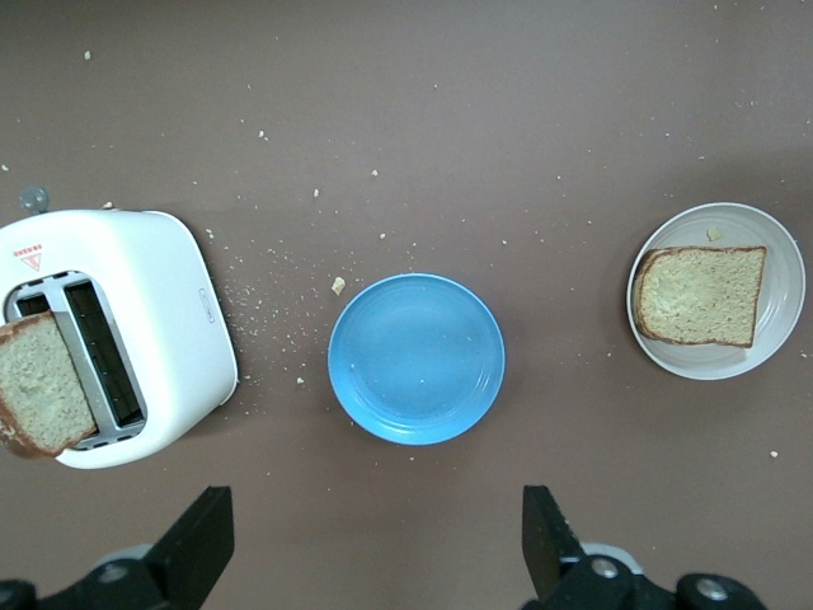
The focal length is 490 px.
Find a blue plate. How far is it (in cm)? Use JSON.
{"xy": [418, 359], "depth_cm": 56.9}
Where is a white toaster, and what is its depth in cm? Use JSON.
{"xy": [153, 318], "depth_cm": 41.8}
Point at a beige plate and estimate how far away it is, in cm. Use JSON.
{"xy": [712, 364], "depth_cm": 55.9}
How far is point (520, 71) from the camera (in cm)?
52.5
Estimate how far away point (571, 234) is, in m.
0.551
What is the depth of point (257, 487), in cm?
59.9
